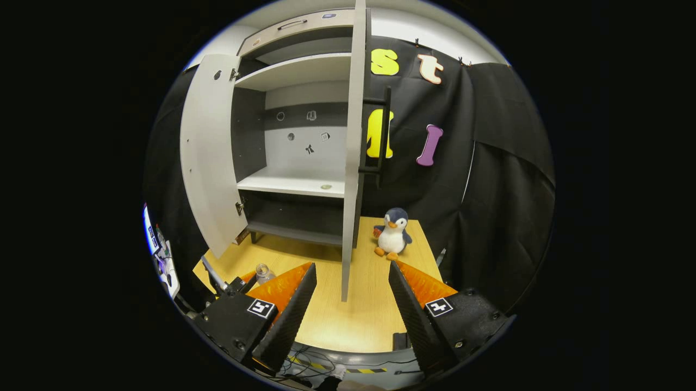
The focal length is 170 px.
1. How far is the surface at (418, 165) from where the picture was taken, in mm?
The camera is 873 mm from the surface at (418, 165).
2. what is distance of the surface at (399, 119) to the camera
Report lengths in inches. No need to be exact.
28 in, roughly.
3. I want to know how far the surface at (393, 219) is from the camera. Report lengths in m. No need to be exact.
0.60 m.
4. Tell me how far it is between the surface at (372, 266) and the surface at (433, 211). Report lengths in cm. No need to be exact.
That's roughly 70 cm.
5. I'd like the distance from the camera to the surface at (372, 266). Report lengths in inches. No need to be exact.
24 in or so.
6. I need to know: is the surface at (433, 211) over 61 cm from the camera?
Yes.
